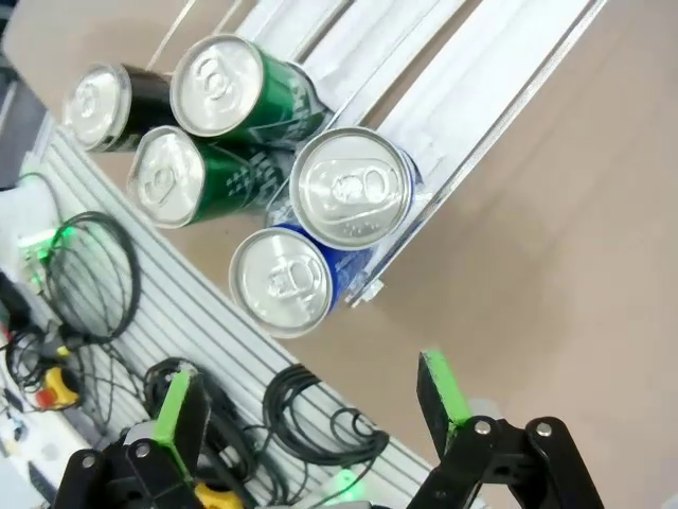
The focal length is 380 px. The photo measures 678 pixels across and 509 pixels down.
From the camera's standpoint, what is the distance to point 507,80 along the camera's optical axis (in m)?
0.246

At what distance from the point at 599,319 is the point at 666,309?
75 millimetres

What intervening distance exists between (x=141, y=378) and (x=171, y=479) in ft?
2.031

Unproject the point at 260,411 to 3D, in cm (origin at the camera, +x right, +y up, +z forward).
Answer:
(-12.1, -22.6, 54.7)

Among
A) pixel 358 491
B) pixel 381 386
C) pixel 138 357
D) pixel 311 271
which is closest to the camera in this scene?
pixel 311 271

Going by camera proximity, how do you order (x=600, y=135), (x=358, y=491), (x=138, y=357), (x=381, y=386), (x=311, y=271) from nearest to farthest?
(x=311, y=271)
(x=600, y=135)
(x=381, y=386)
(x=358, y=491)
(x=138, y=357)

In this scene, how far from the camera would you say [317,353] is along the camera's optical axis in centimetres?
33.8

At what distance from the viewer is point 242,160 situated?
20.6 centimetres

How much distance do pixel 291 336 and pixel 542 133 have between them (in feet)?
0.765

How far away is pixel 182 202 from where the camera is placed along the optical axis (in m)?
0.179

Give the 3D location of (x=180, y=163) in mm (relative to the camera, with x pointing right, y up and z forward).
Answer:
(-78, 48, 174)

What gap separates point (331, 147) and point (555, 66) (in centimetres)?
21.3

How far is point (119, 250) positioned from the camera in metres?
0.548

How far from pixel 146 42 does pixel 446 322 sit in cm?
39.5

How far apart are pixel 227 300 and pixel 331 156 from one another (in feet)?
1.331

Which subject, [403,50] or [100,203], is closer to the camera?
[403,50]

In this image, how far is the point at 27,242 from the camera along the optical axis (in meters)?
0.510

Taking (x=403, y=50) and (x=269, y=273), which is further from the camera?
(x=403, y=50)

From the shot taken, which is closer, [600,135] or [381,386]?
[600,135]

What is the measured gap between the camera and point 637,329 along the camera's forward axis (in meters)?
0.263

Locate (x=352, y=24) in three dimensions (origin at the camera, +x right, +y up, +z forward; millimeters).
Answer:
(9, 185, 263)

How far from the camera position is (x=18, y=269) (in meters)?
0.528

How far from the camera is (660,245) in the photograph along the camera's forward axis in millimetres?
245
